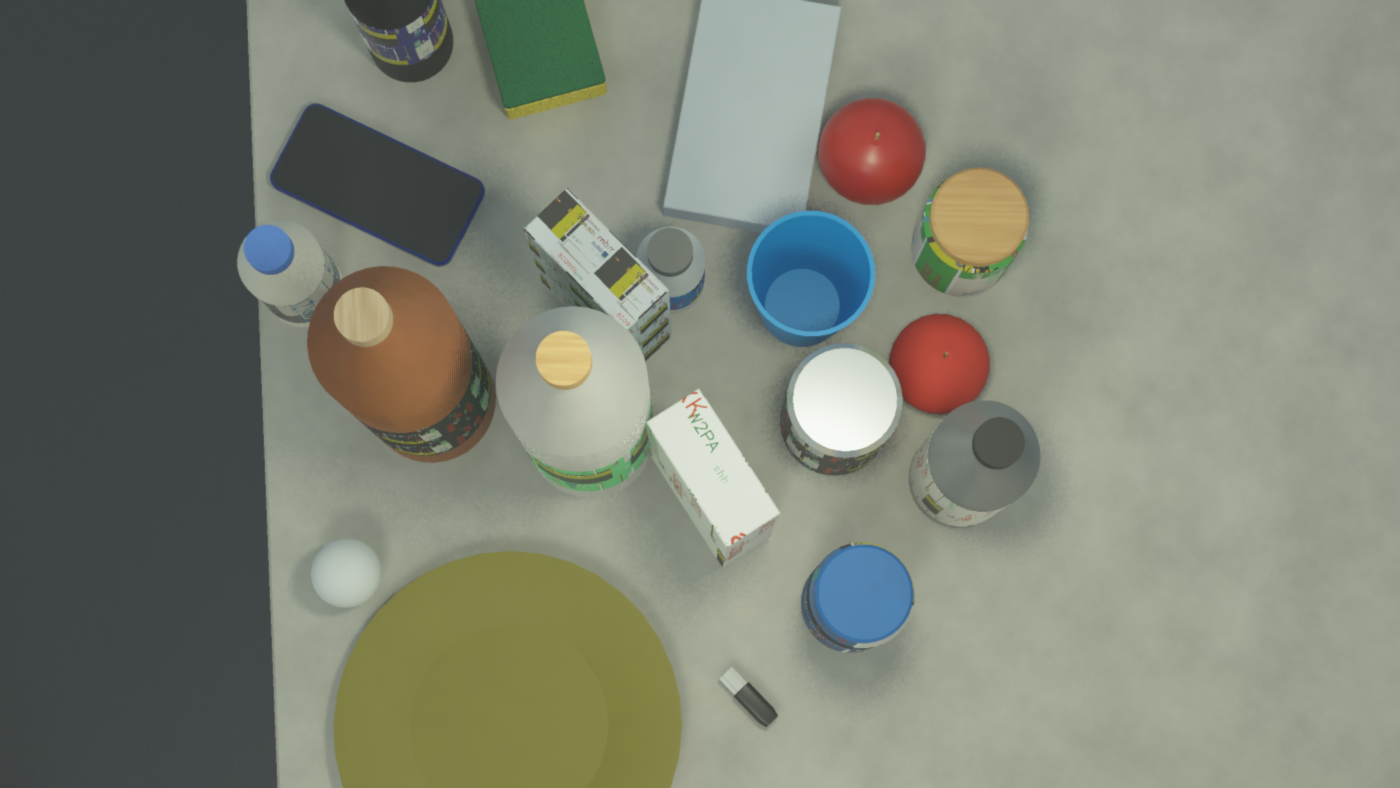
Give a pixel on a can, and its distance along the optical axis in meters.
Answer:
[840,408], 1.324 meters

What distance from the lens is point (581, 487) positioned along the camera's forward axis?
4.468ft

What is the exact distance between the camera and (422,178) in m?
1.451

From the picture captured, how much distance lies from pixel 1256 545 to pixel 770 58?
47.4cm

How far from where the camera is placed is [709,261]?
1.451 m

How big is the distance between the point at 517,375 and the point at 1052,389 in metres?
0.436

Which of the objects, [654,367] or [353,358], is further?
[654,367]

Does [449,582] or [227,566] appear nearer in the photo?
[449,582]

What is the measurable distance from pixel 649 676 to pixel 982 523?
0.251 m

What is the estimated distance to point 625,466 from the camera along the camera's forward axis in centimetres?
132.4

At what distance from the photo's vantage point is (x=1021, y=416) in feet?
4.243

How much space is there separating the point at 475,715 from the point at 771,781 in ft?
0.669

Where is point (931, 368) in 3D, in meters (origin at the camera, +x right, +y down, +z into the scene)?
(0.154, -0.017, 1.378)

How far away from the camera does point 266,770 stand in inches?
87.56

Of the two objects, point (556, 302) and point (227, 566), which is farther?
point (227, 566)

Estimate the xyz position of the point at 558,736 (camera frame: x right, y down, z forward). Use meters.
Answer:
(-0.095, 0.230, 1.397)

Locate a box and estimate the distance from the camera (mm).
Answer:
(751, 112), 1439 mm

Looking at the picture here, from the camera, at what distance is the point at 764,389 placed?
1437 mm

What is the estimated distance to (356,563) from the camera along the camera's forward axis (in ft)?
4.509
